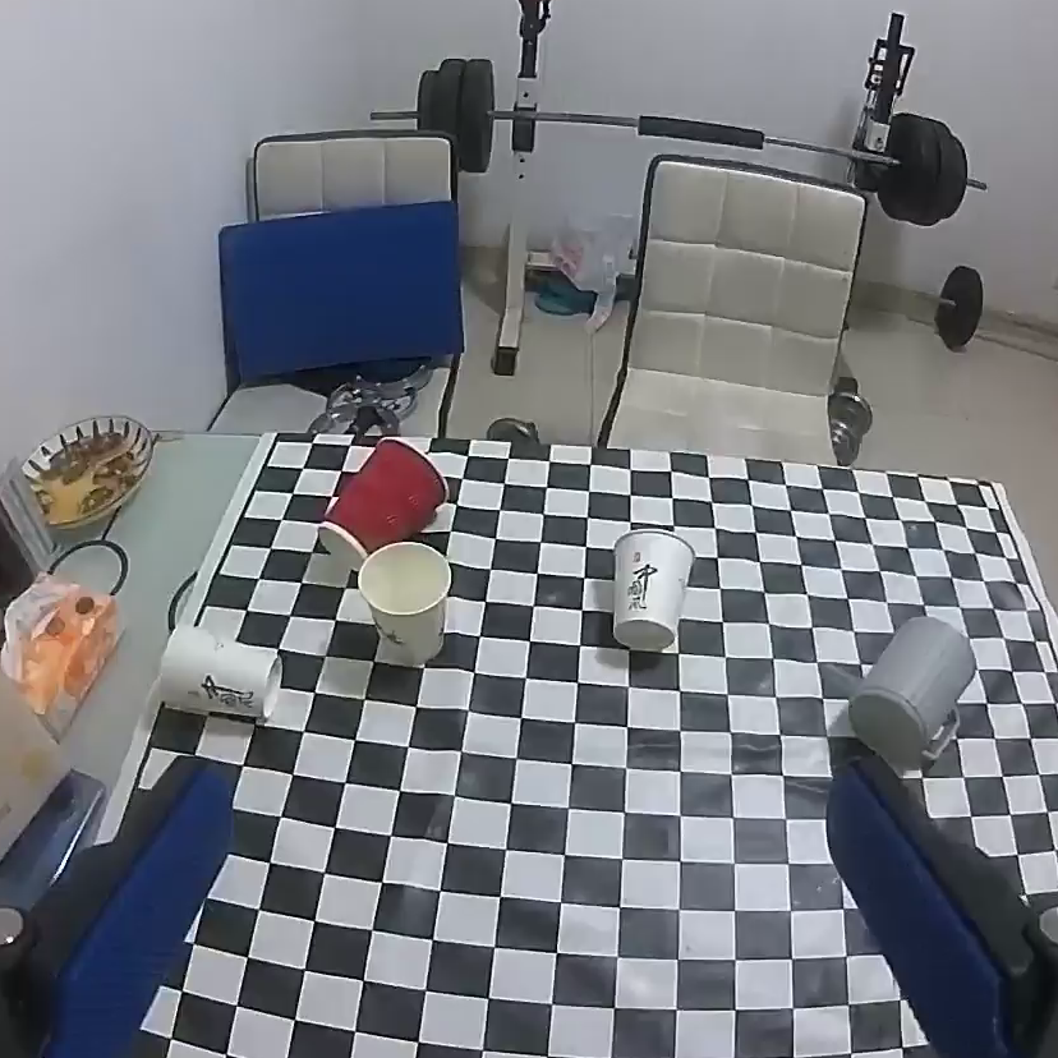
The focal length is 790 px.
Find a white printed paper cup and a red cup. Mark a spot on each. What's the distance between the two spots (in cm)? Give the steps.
White printed paper cup: at (651, 587), depth ≈ 65.7 cm
Red cup: at (385, 500), depth ≈ 71.8 cm
Gap across the image ≈ 24.7 cm
Depth gap = 71.8 - 65.7 = 6.1 cm
Straight-line distance = √(gap across the image² + depth gap²) = √(24.7² + 6.1²) = 25.4 cm
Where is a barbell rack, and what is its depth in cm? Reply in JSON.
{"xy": [699, 129], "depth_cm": 185.0}
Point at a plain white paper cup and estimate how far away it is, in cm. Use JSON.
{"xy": [405, 601], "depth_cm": 61.2}
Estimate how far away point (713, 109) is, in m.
2.080
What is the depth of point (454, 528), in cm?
77.7
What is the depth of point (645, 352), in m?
1.444
